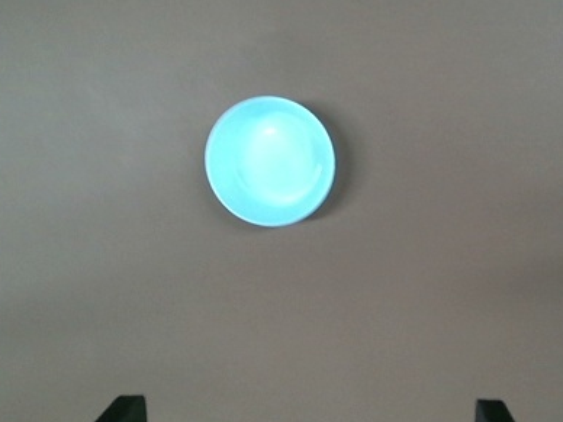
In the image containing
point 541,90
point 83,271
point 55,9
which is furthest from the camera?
point 83,271

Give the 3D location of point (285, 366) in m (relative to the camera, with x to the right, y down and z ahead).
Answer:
(0.005, 0.165, 0.600)

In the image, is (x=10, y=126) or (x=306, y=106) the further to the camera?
(x=10, y=126)

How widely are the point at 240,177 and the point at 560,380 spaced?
15.32 inches

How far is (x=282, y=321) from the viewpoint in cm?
59.4

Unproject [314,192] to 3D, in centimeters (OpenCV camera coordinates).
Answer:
(3.3, -1.8, 54.9)

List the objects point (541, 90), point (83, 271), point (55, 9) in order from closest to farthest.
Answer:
1. point (541, 90)
2. point (55, 9)
3. point (83, 271)

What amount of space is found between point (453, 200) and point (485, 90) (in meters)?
0.111

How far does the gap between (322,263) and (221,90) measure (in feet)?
0.658

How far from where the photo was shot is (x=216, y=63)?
1.847 feet

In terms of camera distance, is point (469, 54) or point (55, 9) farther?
point (55, 9)

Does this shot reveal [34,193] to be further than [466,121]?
Yes

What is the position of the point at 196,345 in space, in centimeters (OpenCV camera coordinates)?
(-8.8, 14.4, 61.5)

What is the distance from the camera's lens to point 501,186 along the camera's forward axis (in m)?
0.531

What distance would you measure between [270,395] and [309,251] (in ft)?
0.540

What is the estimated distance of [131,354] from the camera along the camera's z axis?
0.630 m

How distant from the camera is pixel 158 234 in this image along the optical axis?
1.976 ft

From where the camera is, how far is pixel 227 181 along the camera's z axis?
557 mm

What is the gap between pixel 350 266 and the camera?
571mm

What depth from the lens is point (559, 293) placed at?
0.536m

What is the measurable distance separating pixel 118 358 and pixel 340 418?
24.8cm

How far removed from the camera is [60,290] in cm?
63.2

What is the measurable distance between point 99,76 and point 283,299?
29.2 cm
